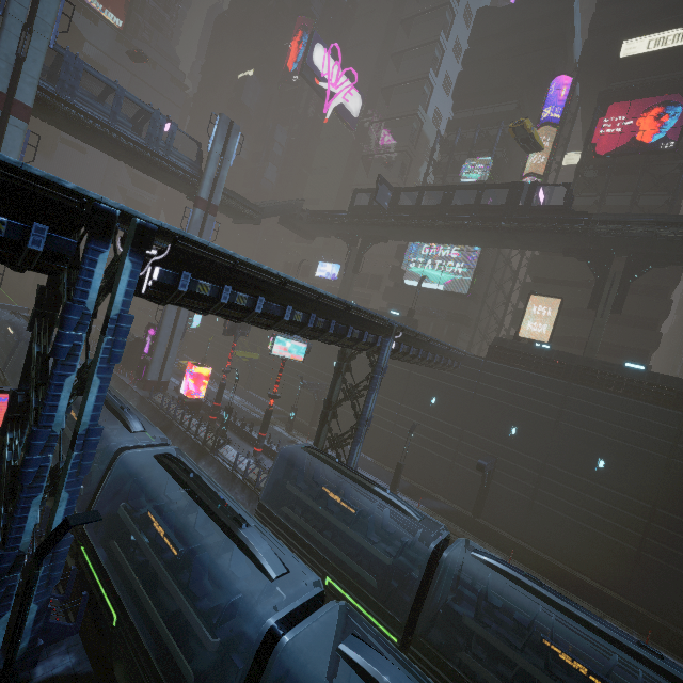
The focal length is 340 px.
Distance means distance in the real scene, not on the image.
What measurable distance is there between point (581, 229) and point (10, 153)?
132 ft

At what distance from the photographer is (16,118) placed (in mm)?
22141

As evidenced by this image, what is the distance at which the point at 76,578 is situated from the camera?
38.8 ft

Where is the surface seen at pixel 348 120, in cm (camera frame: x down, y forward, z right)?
(-3870, 5969, 121)

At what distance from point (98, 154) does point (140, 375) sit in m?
72.3

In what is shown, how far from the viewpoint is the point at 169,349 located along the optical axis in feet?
110

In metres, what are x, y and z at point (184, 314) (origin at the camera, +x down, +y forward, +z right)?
(-2.68, 33.66, -15.51)

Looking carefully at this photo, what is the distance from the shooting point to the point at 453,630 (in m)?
12.7

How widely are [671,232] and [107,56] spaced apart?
4169 inches

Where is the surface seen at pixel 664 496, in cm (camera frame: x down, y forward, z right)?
(946, 2081, 1967)

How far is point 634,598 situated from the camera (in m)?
20.9

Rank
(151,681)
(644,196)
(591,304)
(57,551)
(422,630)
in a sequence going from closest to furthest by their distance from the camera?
(151,681) < (57,551) < (422,630) < (591,304) < (644,196)

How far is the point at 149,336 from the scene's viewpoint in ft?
116

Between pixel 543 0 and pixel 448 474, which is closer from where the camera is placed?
pixel 448 474

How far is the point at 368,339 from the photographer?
17.3 meters

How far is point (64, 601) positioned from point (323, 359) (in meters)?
29.1

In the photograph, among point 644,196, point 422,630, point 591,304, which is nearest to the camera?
point 422,630

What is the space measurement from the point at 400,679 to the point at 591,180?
138 ft

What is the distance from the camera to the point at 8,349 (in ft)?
84.7

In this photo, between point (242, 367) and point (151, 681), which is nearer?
point (151, 681)

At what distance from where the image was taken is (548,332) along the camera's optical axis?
35.0 meters

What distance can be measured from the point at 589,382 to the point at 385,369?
1587 cm
